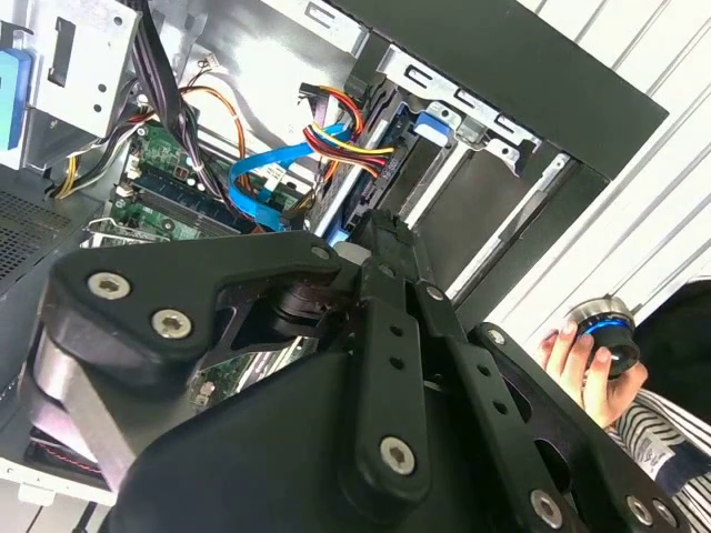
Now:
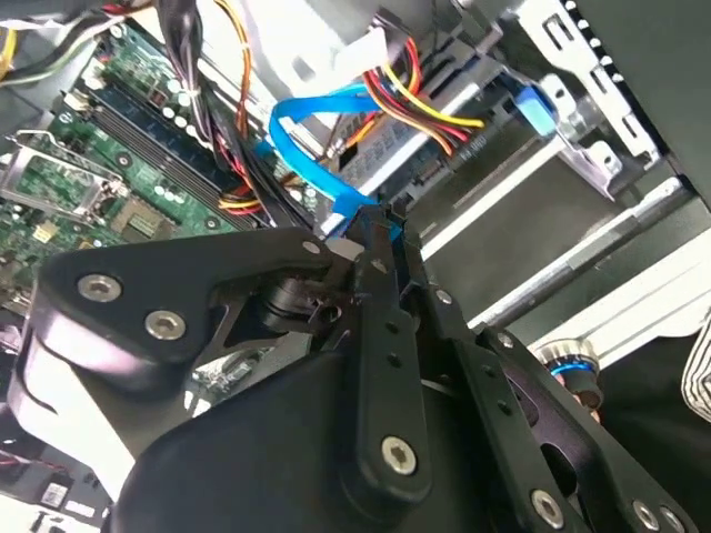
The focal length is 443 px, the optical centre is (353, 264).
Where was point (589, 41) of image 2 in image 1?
[444, 76]
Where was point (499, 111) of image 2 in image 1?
[407, 136]
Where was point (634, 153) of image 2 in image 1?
[517, 143]
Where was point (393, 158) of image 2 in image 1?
[343, 186]
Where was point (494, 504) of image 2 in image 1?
on the gripper
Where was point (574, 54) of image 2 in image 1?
[437, 87]
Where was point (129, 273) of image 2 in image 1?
on the gripper
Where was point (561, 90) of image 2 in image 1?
[445, 110]
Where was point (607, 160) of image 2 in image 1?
[504, 151]
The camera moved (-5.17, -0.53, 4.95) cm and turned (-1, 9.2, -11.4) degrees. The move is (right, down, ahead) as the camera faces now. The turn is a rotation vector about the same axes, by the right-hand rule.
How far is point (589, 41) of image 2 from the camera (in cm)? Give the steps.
In image 1: (444, 76)
Lens distortion: small
Without the rotation = (444, 76) rotated by (1, -9.2, 11.4) degrees = (408, 86)
Parallax in x = 408 − 589 = -181 px
Pixels from centre = 408 − 353 = 55 px
Depth = (focal length × move right − pixels from centre × move ahead) ÷ parallax = (443 × (-5.17) − 55 × 4.95) ÷ (-181) = (-2290.31 − 272.25) ÷ (-181) = -2562.56 ÷ (-181) = 14.2 cm
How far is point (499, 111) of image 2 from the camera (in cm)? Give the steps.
In image 1: (407, 136)
Lens distortion: small
Without the rotation = (407, 136) rotated by (1, -9.2, 11.4) degrees = (361, 135)
Parallax in x = 361 − 499 = -138 px
Pixels from centre = 361 − 353 = 8 px
Depth = (focal length × move right − pixels from centre × move ahead) ÷ parallax = (443 × (-5.17) − 8 × 4.95) ÷ (-138) = (-2290.31 − 39.6) ÷ (-138) = -2329.91 ÷ (-138) = 16.9 cm
